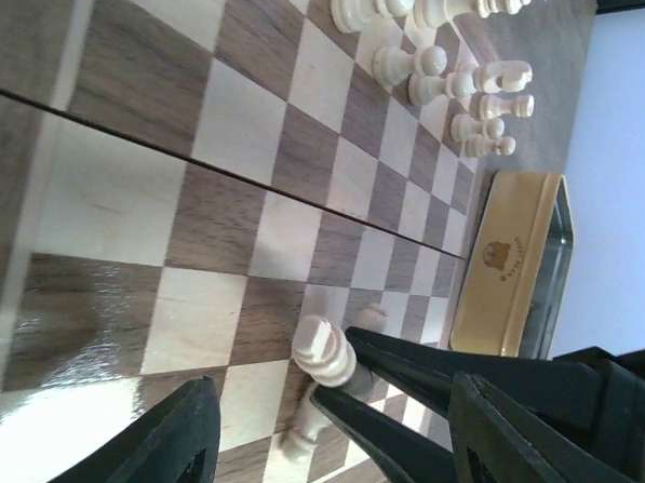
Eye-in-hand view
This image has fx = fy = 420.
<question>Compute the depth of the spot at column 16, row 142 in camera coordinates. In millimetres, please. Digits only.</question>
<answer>83</answer>
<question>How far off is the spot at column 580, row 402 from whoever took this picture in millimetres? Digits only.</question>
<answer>120</answer>
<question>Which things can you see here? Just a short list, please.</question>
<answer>Chessboard, white chess pieces, gold tin, black gripper</answer>
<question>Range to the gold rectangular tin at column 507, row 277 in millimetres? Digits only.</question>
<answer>361</answer>
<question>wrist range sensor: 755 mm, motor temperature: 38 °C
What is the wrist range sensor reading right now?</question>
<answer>The wrist range sensor reads 755 mm.</answer>
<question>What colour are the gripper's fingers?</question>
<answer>Black</answer>
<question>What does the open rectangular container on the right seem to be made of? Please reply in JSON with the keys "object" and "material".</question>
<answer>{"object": "open rectangular container", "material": "metal"}</answer>
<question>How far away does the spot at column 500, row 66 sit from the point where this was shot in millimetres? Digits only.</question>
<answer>229</answer>
